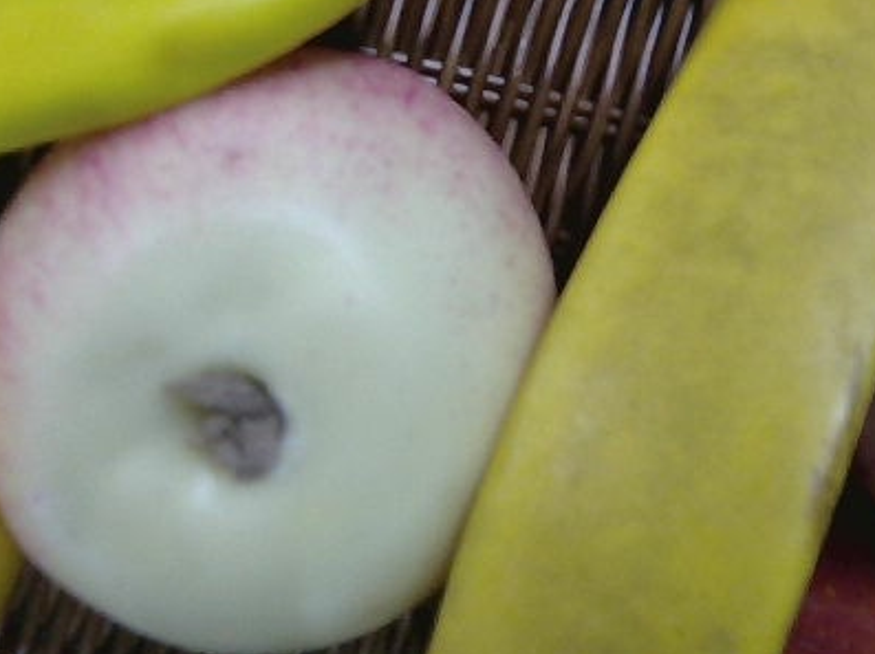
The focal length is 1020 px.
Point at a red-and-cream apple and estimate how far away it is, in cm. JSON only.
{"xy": [261, 309], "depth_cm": 11.0}
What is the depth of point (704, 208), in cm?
12.0
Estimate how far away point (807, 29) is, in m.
0.128
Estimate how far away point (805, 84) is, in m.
0.124
